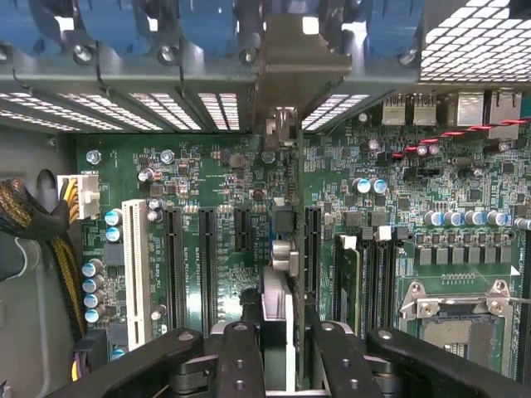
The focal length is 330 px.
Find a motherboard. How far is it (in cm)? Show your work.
Position in the image: (416, 244)
Edge pixels: (82, 226), (525, 249)
Span in the image = √((525 − 82)² + (249 − 226)²) = 444 px
Physical span ≈ 27.4 cm
Distance from the camera = focal length × physical span / span in the image = 330 × 27.4 / 444 = 20.4 cm
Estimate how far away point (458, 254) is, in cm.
19.7
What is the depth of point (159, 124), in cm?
15.8
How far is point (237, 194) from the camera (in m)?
0.193
